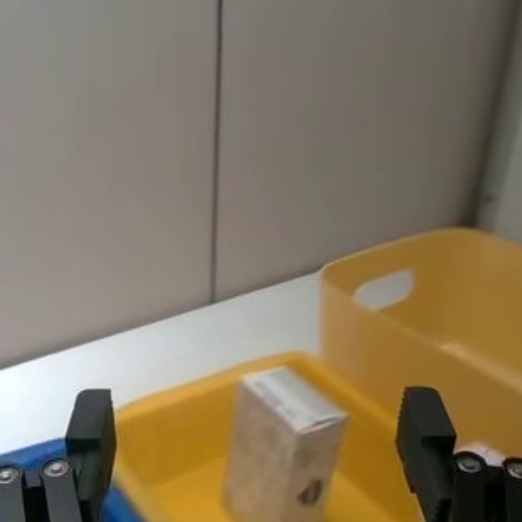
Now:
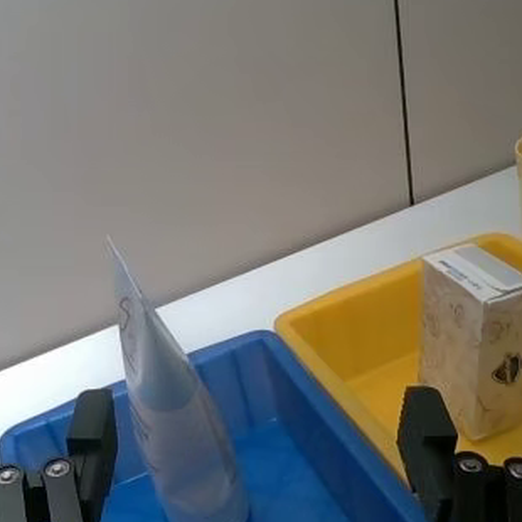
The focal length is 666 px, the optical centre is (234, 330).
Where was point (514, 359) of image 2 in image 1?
[317, 483]
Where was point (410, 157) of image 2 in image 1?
[215, 260]
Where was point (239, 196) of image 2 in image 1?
[47, 280]
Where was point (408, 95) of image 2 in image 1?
[221, 203]
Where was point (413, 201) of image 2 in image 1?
[213, 299]
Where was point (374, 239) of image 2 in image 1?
[176, 336]
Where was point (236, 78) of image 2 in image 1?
[59, 163]
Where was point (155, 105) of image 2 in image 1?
out of view
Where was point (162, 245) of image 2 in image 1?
out of view
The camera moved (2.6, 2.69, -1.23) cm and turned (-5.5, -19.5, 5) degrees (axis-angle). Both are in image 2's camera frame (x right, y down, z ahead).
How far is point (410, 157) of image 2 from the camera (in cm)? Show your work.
Match in image 1: (215, 260)
Lens distortion: small
Without the rotation = (215, 260) rotated by (5.5, 19.5, -5) degrees = (440, 181)
Disparity in x = 440 - 410 = 30 px
Pixels from centre = 440 - 234 = 206 px
Depth = (focal length * move right - pixels from centre * move ahead) / disparity = (666 * 2.6 - 206 * (-1.23)) / 30 = (1731.6 - (-253.38)) / 30 = 1984.98 / 30 = 66.2 cm
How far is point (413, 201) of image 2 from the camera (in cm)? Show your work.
Match in image 1: (213, 299)
Lens distortion: small
Without the rotation = (213, 299) rotated by (5.5, 19.5, -5) degrees = (441, 223)
Disparity in x = 441 - 413 = 28 px
Pixels from centre = 441 - 234 = 207 px
Depth = (focal length * move right - pixels from centre * move ahead) / disparity = (666 * 2.6 - 207 * (-1.23)) / 28 = (1731.6 - (-254.61)) / 28 = 1986.21 / 28 = 70.9 cm
